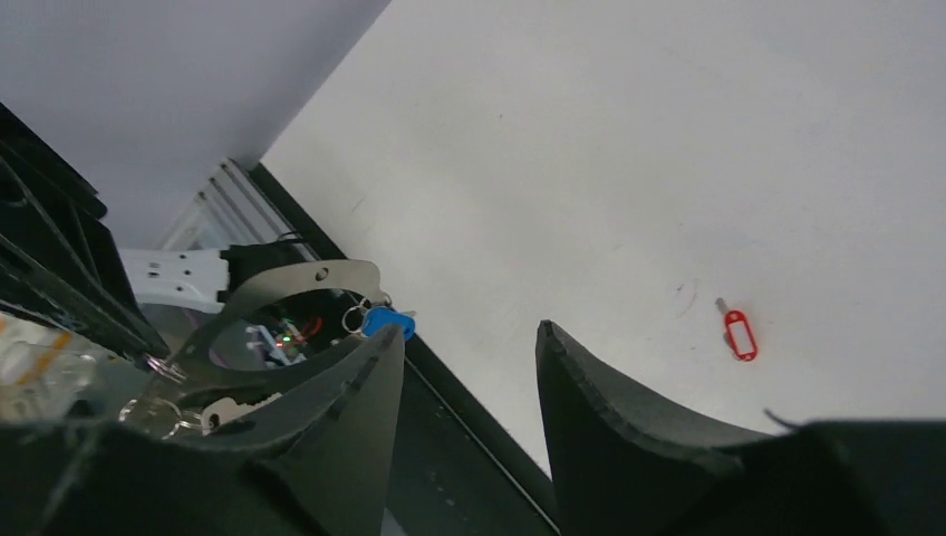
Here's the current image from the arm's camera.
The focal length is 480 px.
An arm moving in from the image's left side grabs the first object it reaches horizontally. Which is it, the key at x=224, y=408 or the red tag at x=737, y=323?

The key.

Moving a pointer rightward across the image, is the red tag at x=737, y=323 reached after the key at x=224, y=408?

Yes.

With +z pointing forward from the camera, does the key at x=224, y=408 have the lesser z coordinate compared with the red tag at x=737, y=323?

Yes.

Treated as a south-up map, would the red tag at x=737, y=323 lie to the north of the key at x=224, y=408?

No.

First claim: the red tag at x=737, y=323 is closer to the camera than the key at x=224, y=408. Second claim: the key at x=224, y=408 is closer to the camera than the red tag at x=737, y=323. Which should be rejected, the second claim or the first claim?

The first claim.

